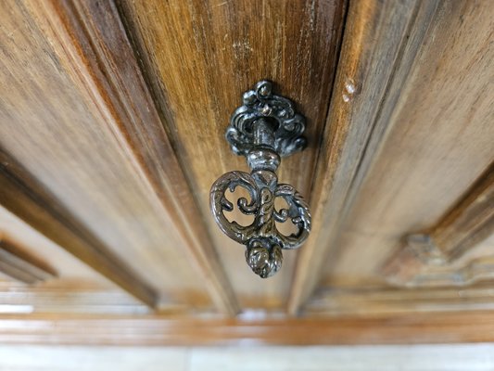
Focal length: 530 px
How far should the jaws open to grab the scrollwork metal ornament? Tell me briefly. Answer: Approximately 3 cm.
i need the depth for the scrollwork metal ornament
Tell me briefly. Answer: I'd say 20 cm.
